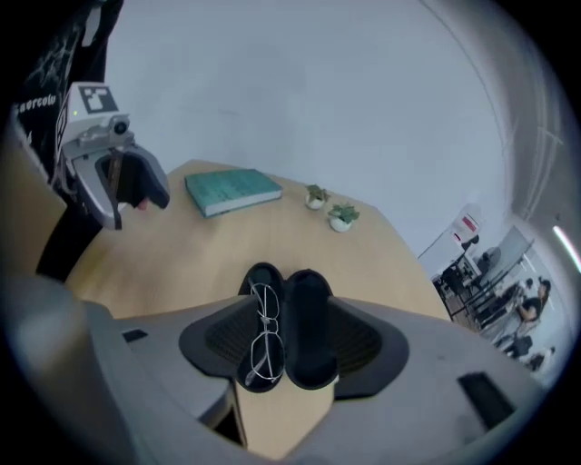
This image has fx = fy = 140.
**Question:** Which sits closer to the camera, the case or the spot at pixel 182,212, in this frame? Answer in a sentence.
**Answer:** Measured from the camera, the closer of the case and the spot at pixel 182,212 is the case.

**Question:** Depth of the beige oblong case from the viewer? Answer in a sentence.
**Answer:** I don't see the beige oblong case anywhere in the frame.

